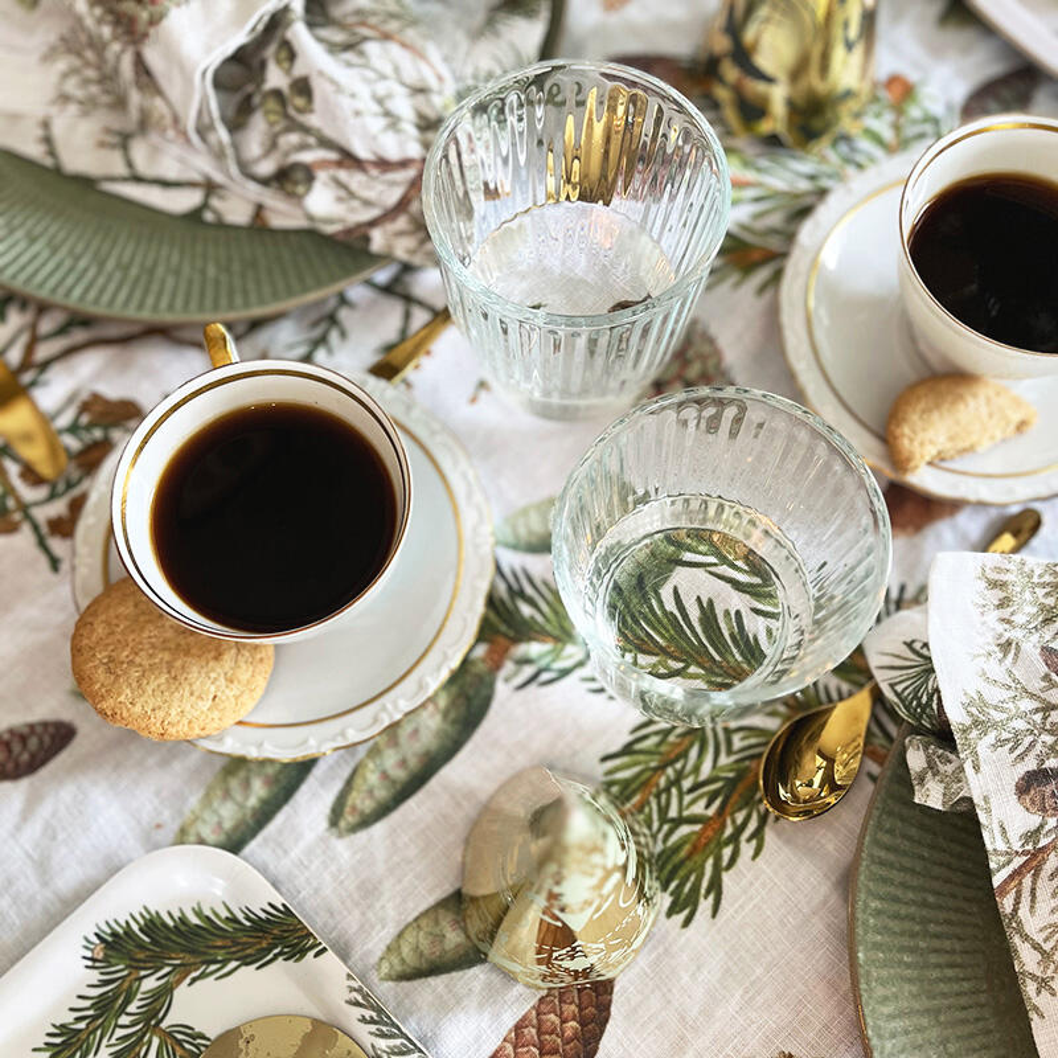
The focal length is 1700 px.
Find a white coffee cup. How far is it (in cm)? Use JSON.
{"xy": [205, 411], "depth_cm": 50.0}
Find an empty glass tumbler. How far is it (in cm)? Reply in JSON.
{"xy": [574, 229], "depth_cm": 54.6}
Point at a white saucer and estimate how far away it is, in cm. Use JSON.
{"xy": [378, 630], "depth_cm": 51.9}
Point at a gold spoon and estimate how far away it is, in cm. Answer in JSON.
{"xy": [841, 728], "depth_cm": 51.1}
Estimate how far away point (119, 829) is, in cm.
51.7
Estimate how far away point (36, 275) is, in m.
0.557
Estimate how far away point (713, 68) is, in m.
0.591
